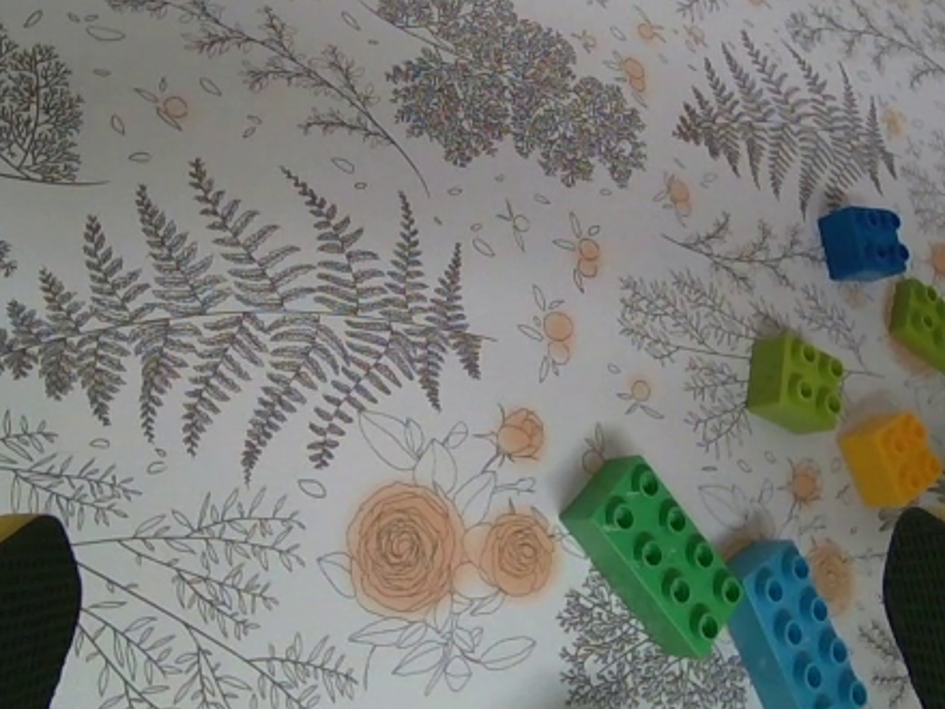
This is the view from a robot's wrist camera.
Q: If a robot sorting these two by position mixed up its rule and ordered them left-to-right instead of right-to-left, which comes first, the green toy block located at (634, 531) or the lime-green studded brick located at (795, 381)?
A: The green toy block
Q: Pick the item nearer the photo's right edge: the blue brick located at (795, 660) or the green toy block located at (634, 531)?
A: The blue brick
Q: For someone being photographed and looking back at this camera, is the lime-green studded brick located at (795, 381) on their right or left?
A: Left
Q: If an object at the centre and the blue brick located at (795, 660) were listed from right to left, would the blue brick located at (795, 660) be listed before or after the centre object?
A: Before
